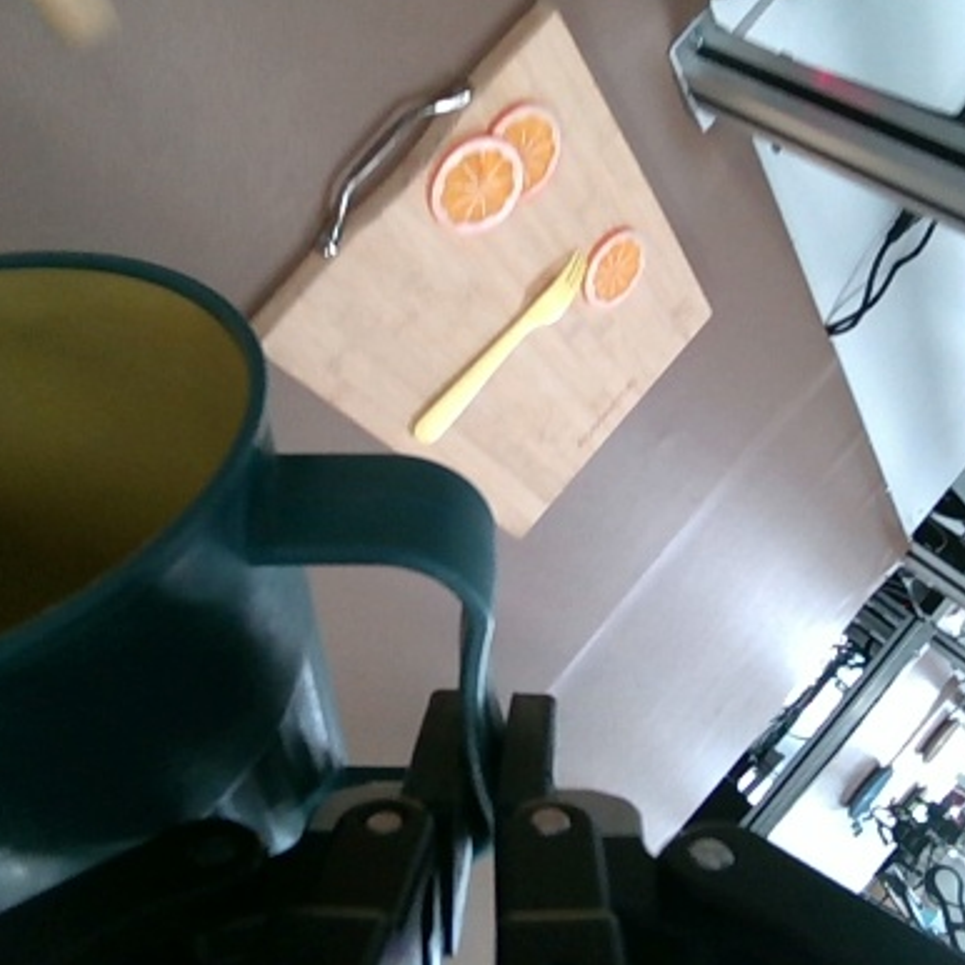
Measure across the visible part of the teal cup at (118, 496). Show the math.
Actual size ≈ 8.1 cm
Opposite edges: (118, 261), (118, 848)
Size in pixels = 848 − 261 = 587 px
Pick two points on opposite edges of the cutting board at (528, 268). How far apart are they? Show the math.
Actual size ≈ 23.6 cm
Opposite edges: (379, 436), (632, 152)
Size in pixels = √((632 − 379)² + (436 − 152)²) = 380 px
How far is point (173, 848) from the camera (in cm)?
11.0
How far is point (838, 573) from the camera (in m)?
1.45
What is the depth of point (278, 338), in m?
0.50
